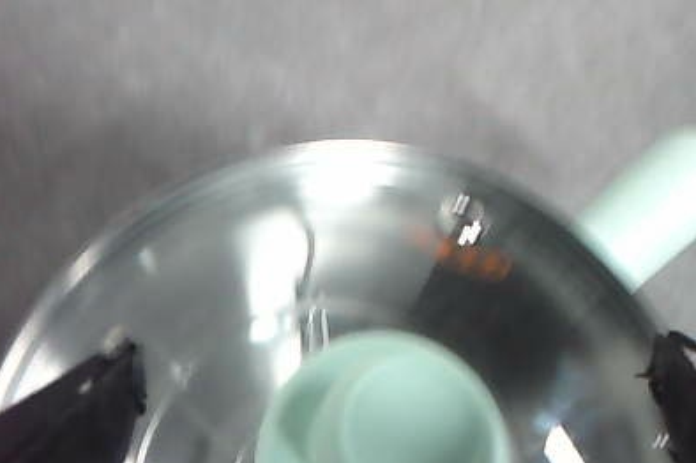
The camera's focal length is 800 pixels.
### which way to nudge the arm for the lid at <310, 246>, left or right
Left.

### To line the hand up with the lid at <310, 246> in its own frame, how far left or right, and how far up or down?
2.5cm left / 2.2cm down.

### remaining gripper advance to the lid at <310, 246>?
~8.6cm.

